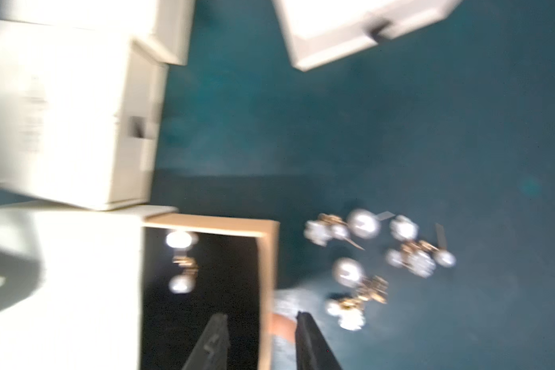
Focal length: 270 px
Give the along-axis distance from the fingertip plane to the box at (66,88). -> 0.075 m
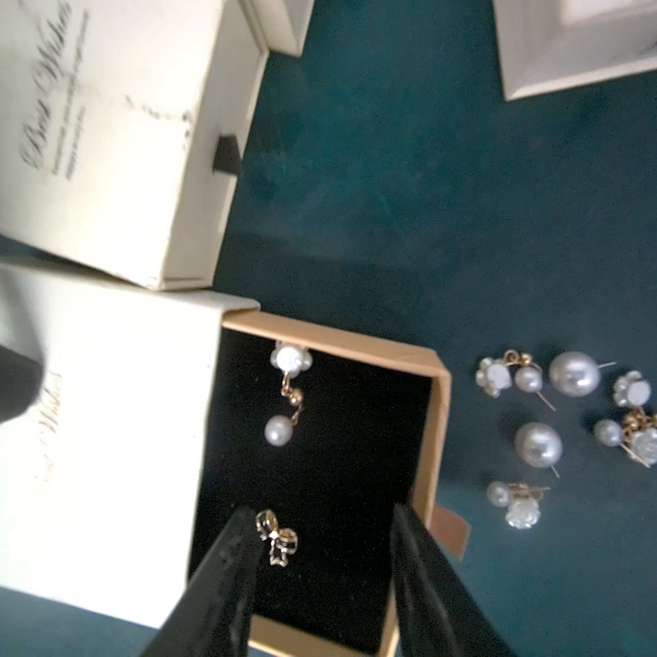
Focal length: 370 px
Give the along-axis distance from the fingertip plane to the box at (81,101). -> 0.050 m
